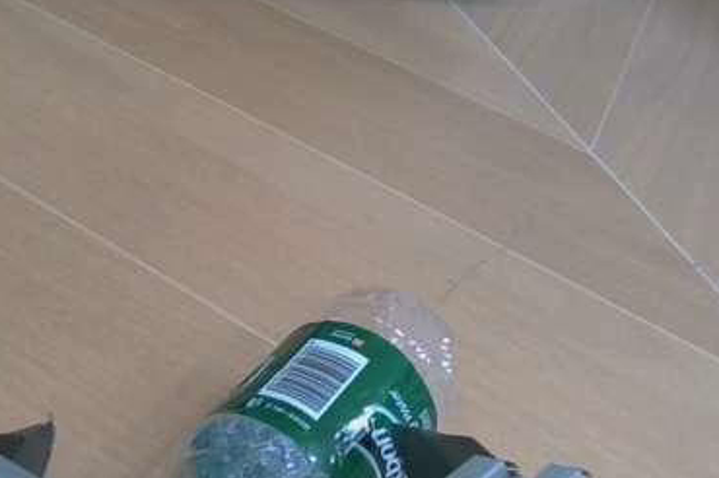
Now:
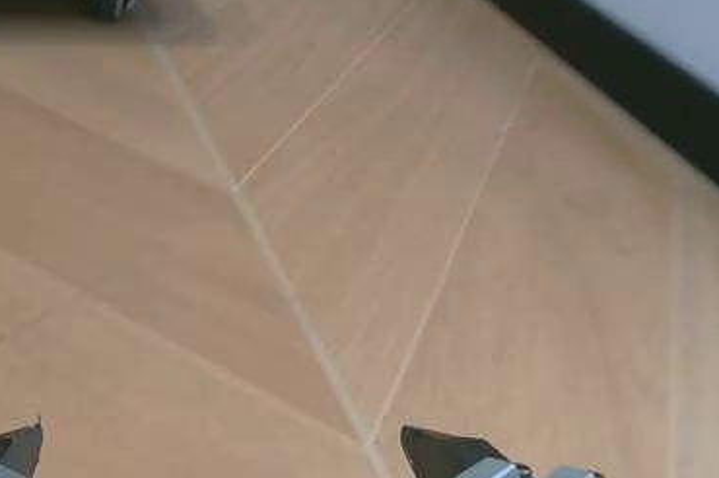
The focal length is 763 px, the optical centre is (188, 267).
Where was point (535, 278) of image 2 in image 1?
out of view
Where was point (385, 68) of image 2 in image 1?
[671, 37]
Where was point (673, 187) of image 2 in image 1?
out of view
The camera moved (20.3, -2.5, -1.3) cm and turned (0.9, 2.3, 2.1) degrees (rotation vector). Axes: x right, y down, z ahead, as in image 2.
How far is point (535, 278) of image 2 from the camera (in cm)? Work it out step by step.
Match in image 1: out of view, so can't triangulate
Depth ≈ 51.8 cm
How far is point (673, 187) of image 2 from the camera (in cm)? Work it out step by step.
Match in image 1: out of view, so can't triangulate
Depth ≈ 66.0 cm
